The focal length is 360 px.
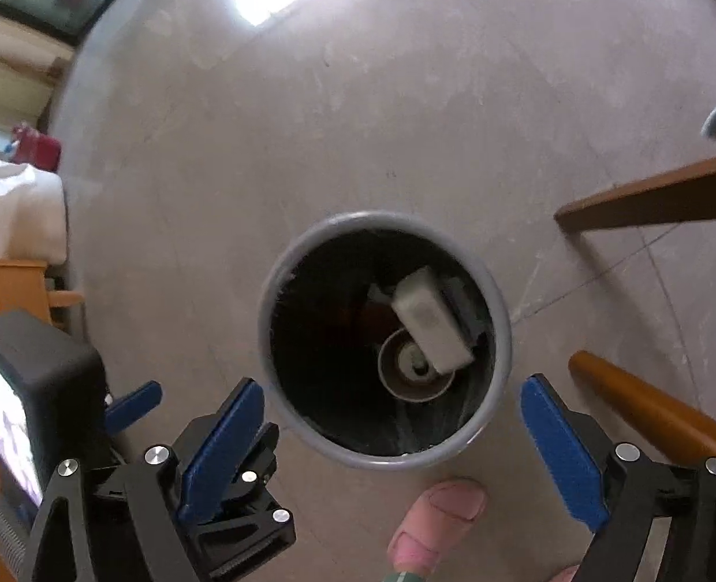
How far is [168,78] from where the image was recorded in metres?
0.721

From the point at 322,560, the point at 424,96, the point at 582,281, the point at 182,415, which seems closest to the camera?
the point at 582,281

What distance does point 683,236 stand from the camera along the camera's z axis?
37.1cm

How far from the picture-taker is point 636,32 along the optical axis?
0.366 meters

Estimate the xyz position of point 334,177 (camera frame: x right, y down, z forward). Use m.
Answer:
(-0.041, -0.183, 0.556)

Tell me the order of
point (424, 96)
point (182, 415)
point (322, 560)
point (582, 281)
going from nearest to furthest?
1. point (582, 281)
2. point (424, 96)
3. point (322, 560)
4. point (182, 415)

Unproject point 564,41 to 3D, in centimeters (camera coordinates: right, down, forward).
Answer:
(34.3, -43.4, 42.1)

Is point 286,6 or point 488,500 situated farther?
point 286,6

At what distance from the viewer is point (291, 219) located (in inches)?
22.91

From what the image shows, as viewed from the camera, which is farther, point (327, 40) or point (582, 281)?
point (327, 40)

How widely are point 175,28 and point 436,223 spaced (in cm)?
98.8

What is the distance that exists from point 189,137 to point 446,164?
0.562 metres

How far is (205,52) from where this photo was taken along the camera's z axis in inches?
26.69

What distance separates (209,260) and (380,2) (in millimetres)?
612

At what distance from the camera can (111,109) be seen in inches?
32.42

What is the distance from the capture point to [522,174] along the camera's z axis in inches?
18.10

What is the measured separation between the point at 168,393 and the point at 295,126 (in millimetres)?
624

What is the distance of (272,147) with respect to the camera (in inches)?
23.53

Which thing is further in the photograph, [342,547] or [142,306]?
[142,306]

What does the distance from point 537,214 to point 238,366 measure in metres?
0.564

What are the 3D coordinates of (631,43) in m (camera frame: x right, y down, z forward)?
(0.481, -0.454, 0.374)

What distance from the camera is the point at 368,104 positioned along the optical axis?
537 millimetres

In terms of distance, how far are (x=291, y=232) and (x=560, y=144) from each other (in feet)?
1.484
